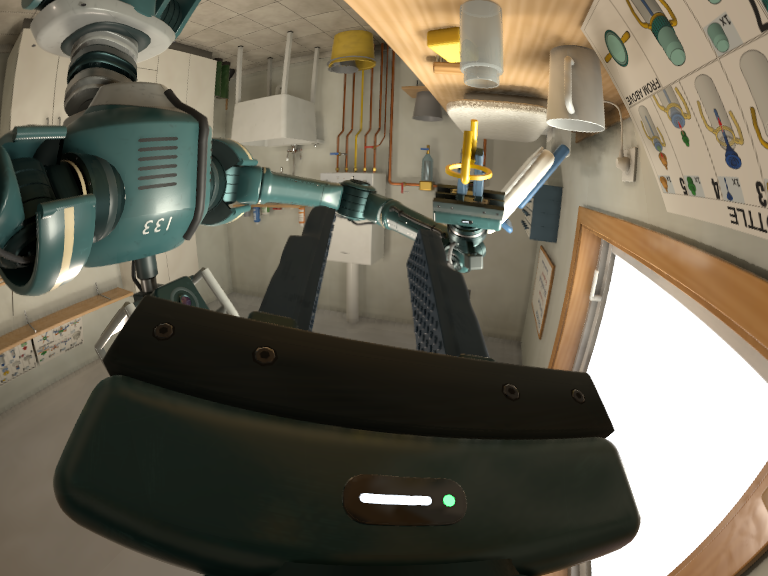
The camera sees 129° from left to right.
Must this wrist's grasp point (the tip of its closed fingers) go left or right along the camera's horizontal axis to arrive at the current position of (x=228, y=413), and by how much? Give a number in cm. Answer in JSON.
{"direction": "left", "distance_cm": 1.9}

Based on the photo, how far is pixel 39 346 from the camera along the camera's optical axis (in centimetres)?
139.1

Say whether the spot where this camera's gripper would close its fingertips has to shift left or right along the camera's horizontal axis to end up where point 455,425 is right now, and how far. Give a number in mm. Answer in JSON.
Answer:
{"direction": "right", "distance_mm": 18}

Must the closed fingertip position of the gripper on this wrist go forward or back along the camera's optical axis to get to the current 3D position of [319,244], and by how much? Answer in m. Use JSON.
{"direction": "back", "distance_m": 0.035}

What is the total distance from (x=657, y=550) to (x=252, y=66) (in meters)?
3.947

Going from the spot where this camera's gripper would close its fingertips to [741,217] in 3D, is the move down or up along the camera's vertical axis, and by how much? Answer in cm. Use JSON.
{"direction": "up", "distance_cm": 4.6}

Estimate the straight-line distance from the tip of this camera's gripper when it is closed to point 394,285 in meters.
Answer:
2.747

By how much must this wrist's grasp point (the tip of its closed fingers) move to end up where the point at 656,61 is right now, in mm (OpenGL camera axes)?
(293, 217, -69)

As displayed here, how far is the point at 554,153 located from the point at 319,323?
7.885 ft

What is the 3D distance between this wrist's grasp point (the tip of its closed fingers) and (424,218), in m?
0.525

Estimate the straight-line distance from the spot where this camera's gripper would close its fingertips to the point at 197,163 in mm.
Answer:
374

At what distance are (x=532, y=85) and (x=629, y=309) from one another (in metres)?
0.696

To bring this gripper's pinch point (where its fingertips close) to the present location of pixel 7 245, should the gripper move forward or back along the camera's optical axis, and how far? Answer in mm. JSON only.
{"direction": "forward", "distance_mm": 19}

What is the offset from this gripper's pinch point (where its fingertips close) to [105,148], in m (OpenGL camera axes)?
(-0.321, 0.141, -0.130)

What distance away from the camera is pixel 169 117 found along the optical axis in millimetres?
334

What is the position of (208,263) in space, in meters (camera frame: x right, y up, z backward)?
(-1.791, 0.250, -3.154)

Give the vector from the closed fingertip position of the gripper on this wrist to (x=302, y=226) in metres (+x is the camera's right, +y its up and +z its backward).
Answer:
(-0.721, 0.525, -2.789)

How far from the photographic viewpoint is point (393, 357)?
0.067 metres

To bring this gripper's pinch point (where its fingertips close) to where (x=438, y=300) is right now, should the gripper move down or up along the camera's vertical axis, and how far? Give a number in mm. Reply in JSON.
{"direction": "down", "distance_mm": 27}

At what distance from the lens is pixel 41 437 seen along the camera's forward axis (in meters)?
1.115
